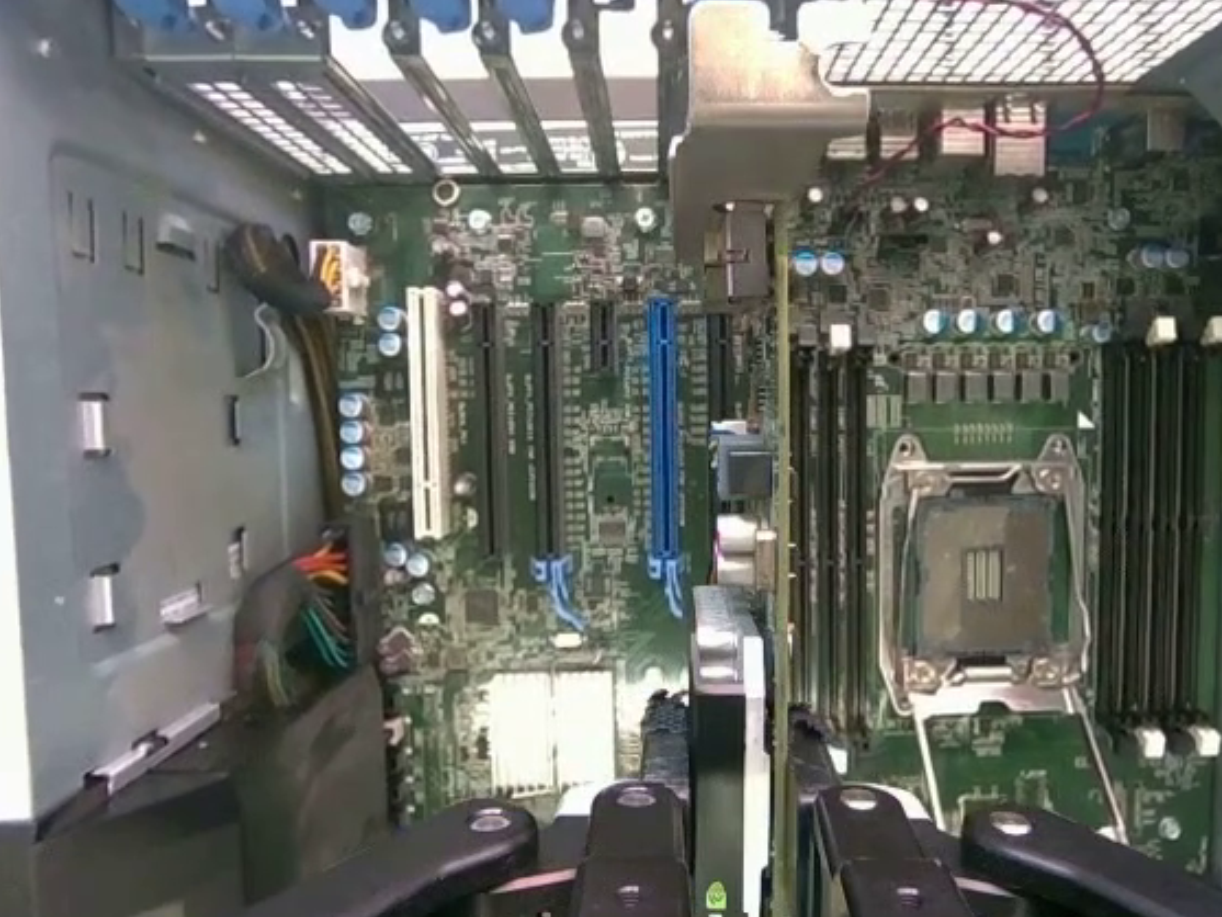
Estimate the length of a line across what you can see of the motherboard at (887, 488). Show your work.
True size ≈ 31.6 cm
Edges: (347, 479), (1217, 495)
Size in pixels = √((1217 − 347)² + (495 − 479)²) = 870 px
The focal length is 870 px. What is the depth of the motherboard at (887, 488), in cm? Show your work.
Depth = focal length × true size / size in pixels = 870 × 31.6 / 870 = 31.6 cm
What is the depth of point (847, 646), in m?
0.315
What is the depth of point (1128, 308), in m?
0.309
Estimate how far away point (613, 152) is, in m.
0.277
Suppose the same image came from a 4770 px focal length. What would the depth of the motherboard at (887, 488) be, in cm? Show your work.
Depth = focal length × true size / size in pixels = 4770 × 31.6 / 870 = 173.3 cm
